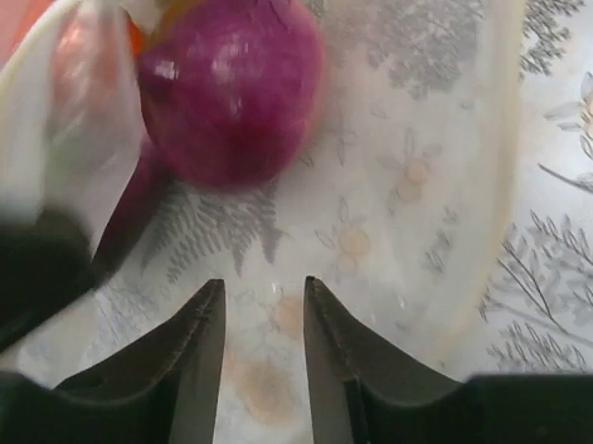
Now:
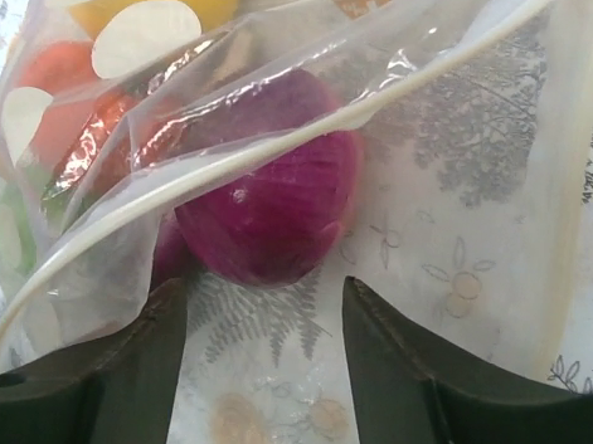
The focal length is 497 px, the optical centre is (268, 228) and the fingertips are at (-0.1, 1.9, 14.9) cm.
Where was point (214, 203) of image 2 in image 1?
[184, 98]
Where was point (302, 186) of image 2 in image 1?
[269, 79]
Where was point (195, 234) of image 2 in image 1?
[165, 140]
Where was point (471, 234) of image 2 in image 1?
[419, 124]
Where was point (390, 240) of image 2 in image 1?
[346, 139]
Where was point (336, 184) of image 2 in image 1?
[301, 78]
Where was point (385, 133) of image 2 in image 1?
[340, 40]
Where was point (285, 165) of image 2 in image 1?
[252, 57]
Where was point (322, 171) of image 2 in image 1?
[288, 64]
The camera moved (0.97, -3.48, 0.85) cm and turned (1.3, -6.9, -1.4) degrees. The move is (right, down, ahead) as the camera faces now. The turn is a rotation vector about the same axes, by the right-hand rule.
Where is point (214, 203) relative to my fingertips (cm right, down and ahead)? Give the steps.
Same point in image 1: (184, 98)
Lens distortion: small
Corrected for the turn = (184, 98) rotated by (-1.3, 6.9, 1.4) degrees = (248, 110)
Shift in y = 110 - 203 = -93 px
Pixels from centre = 110 - 228 = -118 px
Depth = (focal length * move down - pixels from centre * move ahead) / shift = (497 * (-3.48) - (-118) * 0.85) / (-93) = (-1729.56 - (-100.3)) / (-93) = -1629.26 / (-93) = 17.5 cm
Right of the camera = (x - centre x) * depth / focal length = (214 - 268) * 17.5 / 497 = -1.9 cm
Down from the camera = (y - centre y) * depth / focal length = (203 - 228) * 17.5 / 497 = -0.9 cm
From the fingertips = (right, down, depth) - fingertips = (-1.9, -0.9, 17.5) - (-0.1, 1.9, 14.9) = (-1.8, -2.8, 2.6) cm
If I closed now, would that point be between the fingertips? no
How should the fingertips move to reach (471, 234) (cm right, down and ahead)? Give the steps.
Same point in image 1: (419, 124)
Lens distortion: small
Corrected for the turn = (419, 124) rotated by (-1.3, 6.9, 1.4) degrees = (489, 136)
Shift in y = 136 - 234 = -98 px
Pixels from centre = 136 - 228 = -92 px
Depth = (focal length * move down - pixels from centre * move ahead) / shift = (497 * (-3.48) - (-92) * 0.85) / (-98) = (-1729.56 - (-78.2)) / (-98) = -1651.36 / (-98) = 16.9 cm
Right of the camera = (x - centre x) * depth / focal length = (471 - 268) * 16.9 / 497 = 6.9 cm
Down from the camera = (y - centre y) * depth / focal length = (234 - 228) * 16.9 / 497 = 0.2 cm
From the fingertips = (right, down, depth) - fingertips = (6.9, 0.2, 16.9) - (-0.1, 1.9, 14.9) = (7.0, -1.7, 2.0) cm
If I closed now, would that point be between the fingertips? no
